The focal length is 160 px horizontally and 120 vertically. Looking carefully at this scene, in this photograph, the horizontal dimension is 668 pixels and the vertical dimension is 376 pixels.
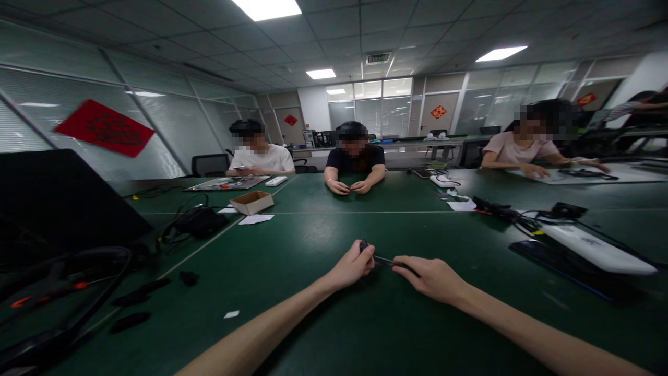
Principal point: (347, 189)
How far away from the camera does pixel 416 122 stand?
15.969 ft

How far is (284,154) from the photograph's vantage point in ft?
4.43

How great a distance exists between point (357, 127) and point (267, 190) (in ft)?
2.30

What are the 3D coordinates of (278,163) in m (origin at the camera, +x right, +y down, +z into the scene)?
(-0.581, -0.287, 1.372)

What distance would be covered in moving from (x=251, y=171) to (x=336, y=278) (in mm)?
1095

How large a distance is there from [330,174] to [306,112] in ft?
16.94

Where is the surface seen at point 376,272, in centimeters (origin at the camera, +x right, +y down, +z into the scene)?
(6.5, 24.0, 34.9)

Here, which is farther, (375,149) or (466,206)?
(375,149)

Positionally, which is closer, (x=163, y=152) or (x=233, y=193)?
(x=233, y=193)

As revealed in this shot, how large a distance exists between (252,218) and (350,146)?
2.330 ft

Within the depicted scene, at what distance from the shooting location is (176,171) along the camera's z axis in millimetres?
3212

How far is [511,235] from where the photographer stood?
45.2cm

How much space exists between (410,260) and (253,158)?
1.51m

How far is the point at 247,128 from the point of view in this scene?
1220mm

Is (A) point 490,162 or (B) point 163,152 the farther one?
(B) point 163,152

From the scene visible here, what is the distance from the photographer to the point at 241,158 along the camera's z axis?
1386 millimetres

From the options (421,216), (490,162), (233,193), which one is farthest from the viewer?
(490,162)

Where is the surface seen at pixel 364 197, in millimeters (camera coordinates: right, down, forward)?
(84, 54, 748)

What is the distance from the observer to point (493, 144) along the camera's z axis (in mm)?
1155

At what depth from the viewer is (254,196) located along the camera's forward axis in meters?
0.72

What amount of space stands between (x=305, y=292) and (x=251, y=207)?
50.1cm

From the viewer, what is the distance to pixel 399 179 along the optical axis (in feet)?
3.23

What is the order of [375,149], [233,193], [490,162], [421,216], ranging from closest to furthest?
1. [421,216]
2. [233,193]
3. [375,149]
4. [490,162]
